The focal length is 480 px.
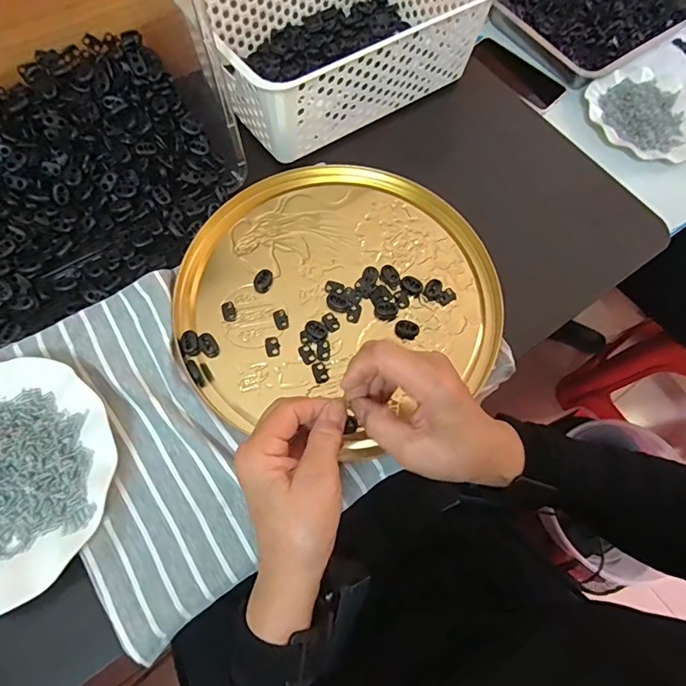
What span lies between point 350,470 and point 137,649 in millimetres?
193

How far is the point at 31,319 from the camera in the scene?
0.434 m

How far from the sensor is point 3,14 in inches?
16.34

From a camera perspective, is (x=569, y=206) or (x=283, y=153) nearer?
(x=283, y=153)

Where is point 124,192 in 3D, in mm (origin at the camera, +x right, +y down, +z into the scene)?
(-212, -147, 460)

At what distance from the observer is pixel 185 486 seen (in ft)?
1.267

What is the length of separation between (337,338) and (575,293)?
1.237ft

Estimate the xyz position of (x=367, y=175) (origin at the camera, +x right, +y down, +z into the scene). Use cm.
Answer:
(2.6, -18.0, 50.4)

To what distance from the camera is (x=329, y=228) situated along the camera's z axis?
0.481m

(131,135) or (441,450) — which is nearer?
(441,450)

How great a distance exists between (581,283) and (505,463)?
401 millimetres

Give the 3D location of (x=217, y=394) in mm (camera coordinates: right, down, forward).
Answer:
(-108, 44, 414)

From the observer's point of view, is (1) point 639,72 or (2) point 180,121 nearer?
(2) point 180,121

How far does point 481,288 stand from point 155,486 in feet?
1.113

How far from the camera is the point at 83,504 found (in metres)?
0.356

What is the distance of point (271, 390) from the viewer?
417mm

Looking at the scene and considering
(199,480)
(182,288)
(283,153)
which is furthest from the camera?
(283,153)

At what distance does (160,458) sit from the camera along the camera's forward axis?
0.393 m

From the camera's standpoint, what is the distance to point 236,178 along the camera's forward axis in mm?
497

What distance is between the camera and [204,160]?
0.480 m

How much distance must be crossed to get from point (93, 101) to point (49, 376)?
0.885 ft

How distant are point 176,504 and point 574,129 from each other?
2.473 feet

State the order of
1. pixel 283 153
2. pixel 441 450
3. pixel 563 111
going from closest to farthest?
pixel 441 450 → pixel 283 153 → pixel 563 111
